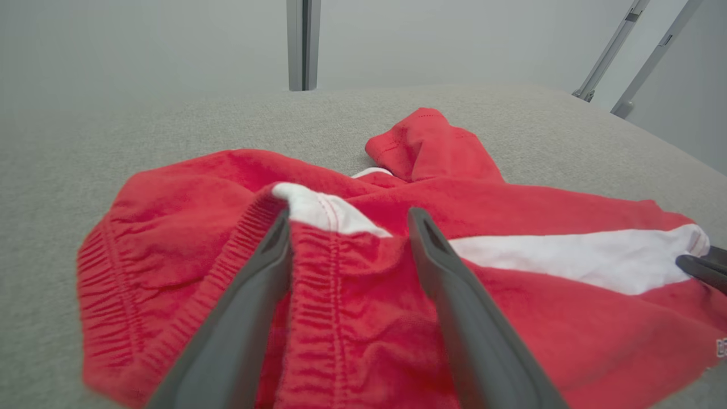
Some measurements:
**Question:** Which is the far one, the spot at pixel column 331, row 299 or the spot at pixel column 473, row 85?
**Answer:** The spot at pixel column 473, row 85

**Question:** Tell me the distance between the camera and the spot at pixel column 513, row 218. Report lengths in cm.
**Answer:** 14.5 centimeters

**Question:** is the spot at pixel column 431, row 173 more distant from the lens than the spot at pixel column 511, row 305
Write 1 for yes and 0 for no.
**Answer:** 1

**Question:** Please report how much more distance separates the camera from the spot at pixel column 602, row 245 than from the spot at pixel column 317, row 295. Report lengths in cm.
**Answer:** 6.7 centimeters

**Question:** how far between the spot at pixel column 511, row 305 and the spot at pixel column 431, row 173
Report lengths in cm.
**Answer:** 8.3 centimeters

